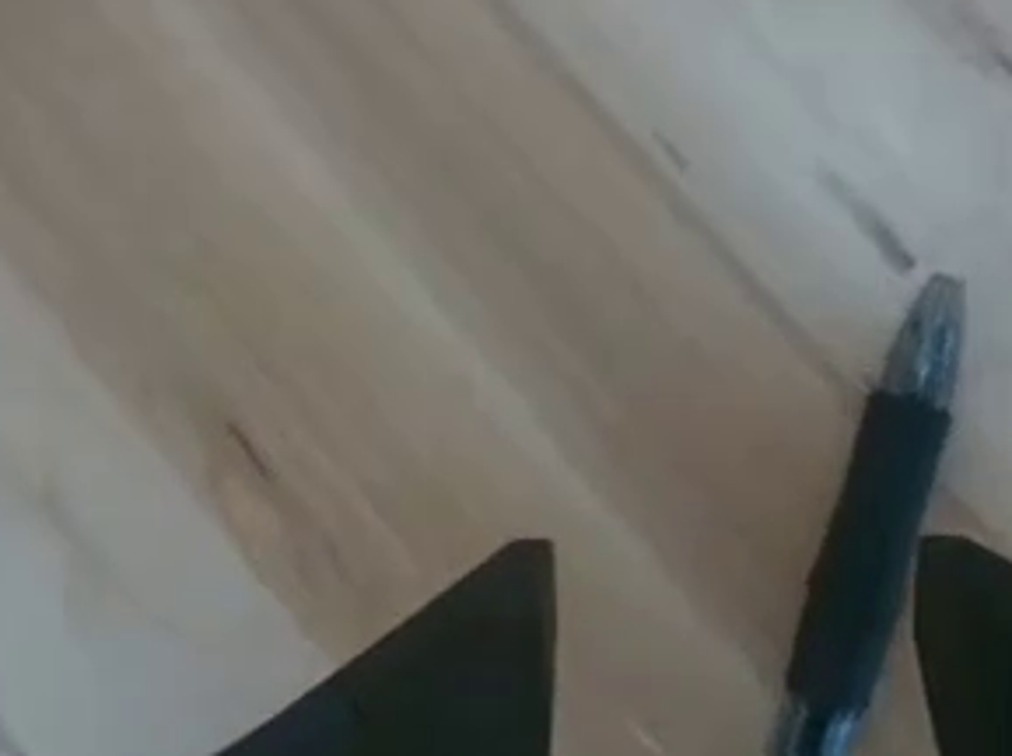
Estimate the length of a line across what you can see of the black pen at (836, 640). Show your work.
Actual size ≈ 1.2 cm
Edges: (795, 630), (886, 653)
Apparent size = sqrt((886 - 795)^2 + (653 - 630)^2) = 94 px
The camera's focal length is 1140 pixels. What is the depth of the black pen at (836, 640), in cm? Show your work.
Distance = focal length * actual size / apparent size = 1140 * 1.2 / 94 = 14.6 cm
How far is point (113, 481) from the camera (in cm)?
15.9
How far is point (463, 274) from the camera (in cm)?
15.3
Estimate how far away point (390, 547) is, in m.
0.15
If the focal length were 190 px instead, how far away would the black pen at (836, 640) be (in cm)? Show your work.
Distance = focal length * actual size / apparent size = 190 * 1.2 / 94 = 2.4 cm
